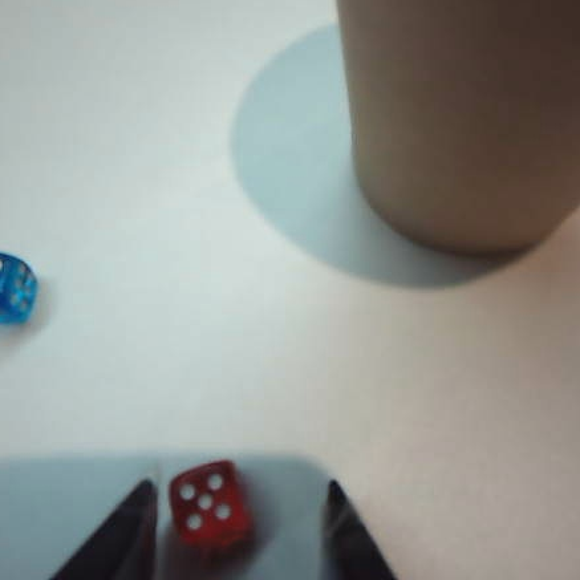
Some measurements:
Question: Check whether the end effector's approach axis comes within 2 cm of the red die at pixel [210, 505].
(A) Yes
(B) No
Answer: A

